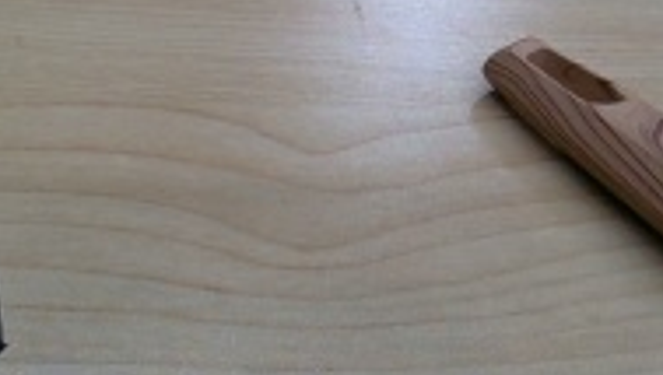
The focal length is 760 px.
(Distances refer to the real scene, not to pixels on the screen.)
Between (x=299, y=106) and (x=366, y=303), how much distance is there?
52 millimetres

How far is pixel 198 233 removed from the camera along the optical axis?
14.4 centimetres

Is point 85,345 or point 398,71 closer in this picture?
point 85,345

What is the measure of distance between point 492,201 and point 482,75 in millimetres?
39

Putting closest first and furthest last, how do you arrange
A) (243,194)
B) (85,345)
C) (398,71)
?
(85,345) → (243,194) → (398,71)

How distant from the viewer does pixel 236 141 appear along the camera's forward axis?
16.0cm

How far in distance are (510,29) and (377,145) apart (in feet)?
0.188

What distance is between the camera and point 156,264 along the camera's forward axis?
13.8 centimetres

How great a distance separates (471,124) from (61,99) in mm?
91

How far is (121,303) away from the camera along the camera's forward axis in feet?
0.434

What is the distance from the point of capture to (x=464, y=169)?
6.41 inches

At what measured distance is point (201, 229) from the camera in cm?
14.4

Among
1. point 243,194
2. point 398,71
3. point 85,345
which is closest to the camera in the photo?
point 85,345

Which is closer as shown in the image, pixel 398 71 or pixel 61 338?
pixel 61 338

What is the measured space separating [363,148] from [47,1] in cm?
8.8

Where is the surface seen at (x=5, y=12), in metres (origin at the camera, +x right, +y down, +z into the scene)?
(-0.079, -0.043, 0.180)

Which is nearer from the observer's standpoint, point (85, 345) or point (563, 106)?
point (85, 345)

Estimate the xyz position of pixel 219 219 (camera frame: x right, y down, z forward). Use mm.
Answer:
(-22, 6, 147)

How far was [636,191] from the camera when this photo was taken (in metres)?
0.153

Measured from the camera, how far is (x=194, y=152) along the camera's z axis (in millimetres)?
157

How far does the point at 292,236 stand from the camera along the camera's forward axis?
0.146m

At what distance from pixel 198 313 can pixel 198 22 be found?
0.270 feet

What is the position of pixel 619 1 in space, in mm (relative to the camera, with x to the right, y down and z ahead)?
(78, -51, 211)
